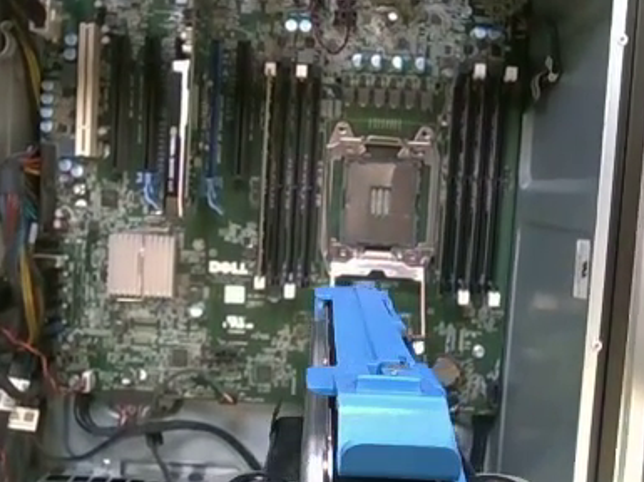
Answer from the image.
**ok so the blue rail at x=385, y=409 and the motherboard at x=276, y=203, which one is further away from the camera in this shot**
the motherboard

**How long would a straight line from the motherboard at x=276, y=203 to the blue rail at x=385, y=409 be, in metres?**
0.345 m

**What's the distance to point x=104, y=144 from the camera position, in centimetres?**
44.7 cm

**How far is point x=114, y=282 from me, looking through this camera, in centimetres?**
44.4 cm

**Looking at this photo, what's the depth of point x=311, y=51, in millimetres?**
441 mm

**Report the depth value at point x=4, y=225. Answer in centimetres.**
38.0 cm

